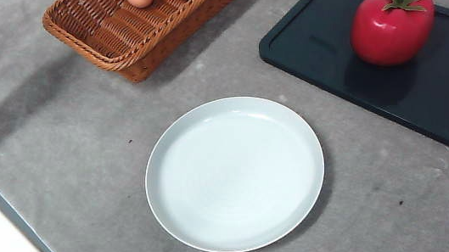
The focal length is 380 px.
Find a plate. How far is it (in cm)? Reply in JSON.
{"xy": [235, 174], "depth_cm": 40.8}
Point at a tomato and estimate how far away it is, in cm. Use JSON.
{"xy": [390, 24], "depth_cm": 37.3}
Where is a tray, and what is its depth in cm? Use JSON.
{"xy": [314, 47], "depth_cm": 46.2}
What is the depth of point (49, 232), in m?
0.43
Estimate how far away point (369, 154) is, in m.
0.38
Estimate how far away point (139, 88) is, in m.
0.51
